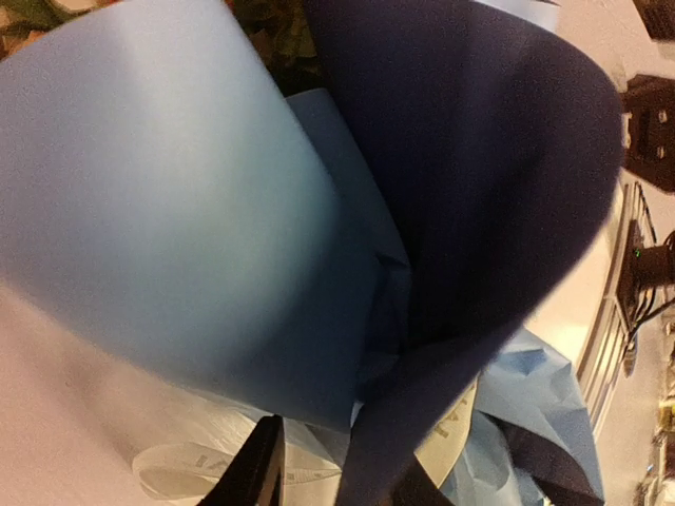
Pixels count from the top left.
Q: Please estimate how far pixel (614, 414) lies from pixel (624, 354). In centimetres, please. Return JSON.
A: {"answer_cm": 8.4}
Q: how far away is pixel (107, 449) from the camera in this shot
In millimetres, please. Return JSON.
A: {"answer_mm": 112}
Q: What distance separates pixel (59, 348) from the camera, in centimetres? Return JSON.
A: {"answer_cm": 11.1}
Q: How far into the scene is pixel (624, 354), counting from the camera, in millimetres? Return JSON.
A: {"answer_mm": 356}
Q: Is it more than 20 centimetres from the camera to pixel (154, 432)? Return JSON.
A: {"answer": false}
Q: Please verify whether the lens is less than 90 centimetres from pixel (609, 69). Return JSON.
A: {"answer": true}
